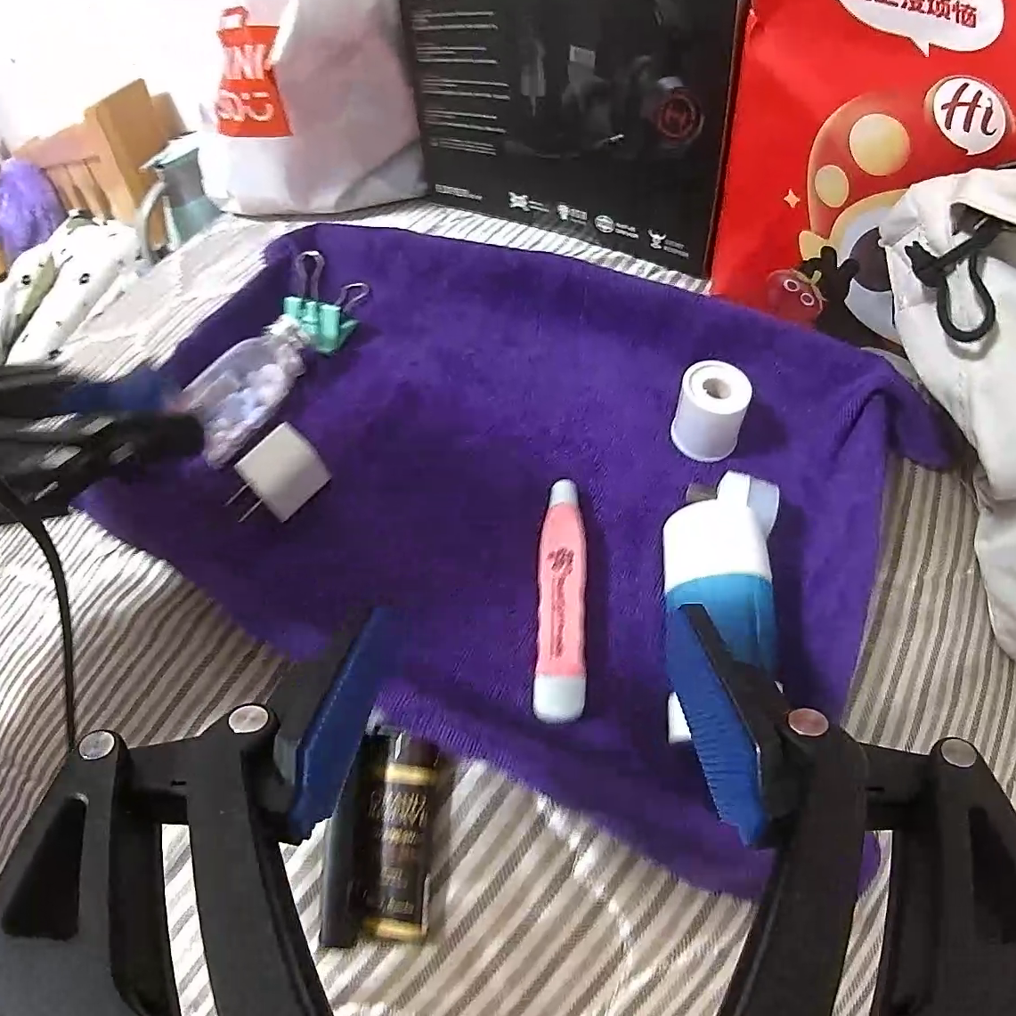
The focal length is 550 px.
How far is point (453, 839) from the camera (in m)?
0.149
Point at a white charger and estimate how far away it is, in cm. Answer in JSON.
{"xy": [287, 475], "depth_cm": 20.5}
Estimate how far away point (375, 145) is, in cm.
32.7
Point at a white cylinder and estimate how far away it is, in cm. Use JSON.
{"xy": [714, 408], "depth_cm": 20.0}
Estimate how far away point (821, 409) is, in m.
0.215
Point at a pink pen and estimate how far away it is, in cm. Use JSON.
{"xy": [563, 597], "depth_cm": 18.0}
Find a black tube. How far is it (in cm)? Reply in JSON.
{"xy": [394, 837], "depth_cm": 14.2}
